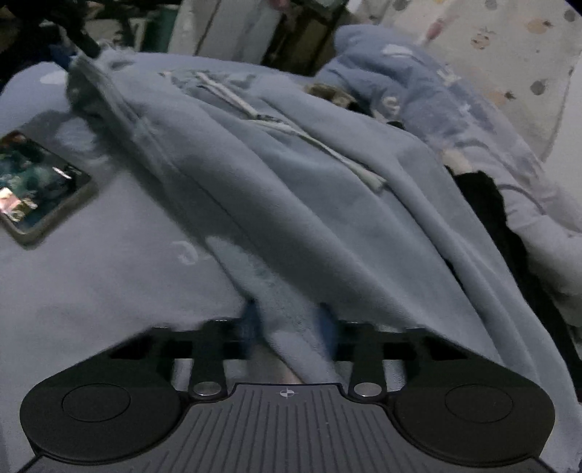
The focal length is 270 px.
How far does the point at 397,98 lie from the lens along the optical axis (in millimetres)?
596

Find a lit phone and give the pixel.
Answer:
(36, 189)

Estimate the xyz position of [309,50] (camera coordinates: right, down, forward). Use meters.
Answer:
(0.095, -0.961, 1.076)

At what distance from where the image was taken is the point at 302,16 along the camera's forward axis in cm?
88.6

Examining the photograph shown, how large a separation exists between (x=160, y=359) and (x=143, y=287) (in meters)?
0.12

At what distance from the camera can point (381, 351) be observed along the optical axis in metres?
0.08

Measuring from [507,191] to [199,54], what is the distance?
3.524 feet

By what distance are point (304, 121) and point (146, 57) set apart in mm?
536

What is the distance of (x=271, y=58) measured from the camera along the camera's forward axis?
3.300ft

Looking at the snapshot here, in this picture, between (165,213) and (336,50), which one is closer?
(165,213)

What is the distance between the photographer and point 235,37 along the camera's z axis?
0.81 meters

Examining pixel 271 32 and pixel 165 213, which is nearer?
pixel 165 213

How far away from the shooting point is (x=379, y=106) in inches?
24.74

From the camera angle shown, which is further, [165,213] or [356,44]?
[356,44]

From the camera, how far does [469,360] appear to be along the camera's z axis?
0.204 feet

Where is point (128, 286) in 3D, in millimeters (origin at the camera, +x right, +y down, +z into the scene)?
(-110, 25, 165)

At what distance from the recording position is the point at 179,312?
6.55 inches

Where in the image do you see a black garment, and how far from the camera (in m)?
(487, 203), 0.430 m

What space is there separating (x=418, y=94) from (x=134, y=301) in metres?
0.73
